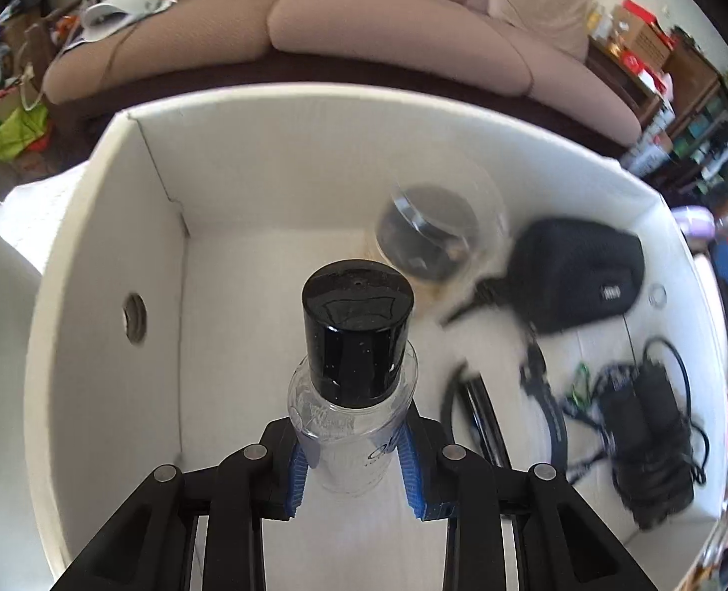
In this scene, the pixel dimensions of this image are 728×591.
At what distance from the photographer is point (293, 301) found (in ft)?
0.578

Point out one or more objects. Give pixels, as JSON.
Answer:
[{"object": "clear bottle", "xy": [353, 411]}, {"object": "white box", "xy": [106, 291]}]

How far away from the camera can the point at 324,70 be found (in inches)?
21.95

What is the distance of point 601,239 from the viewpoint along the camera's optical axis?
0.182 meters

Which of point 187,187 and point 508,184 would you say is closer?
point 187,187

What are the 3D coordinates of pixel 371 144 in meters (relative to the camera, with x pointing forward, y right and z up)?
(0.146, 0.004, 0.078)

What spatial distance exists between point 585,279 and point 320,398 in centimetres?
20.7

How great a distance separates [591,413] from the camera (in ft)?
0.603

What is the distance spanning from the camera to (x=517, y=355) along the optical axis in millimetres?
192

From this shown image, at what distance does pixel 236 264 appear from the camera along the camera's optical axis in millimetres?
178

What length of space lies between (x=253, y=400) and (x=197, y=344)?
0.046 m

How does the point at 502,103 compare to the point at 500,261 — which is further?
the point at 502,103

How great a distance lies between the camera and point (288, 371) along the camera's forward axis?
161 millimetres

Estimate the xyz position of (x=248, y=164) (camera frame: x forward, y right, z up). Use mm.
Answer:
(144, -60, 70)

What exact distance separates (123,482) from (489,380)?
0.202 m

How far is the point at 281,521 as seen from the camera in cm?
12.8

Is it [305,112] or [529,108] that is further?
[529,108]

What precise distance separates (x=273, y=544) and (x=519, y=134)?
0.878 ft
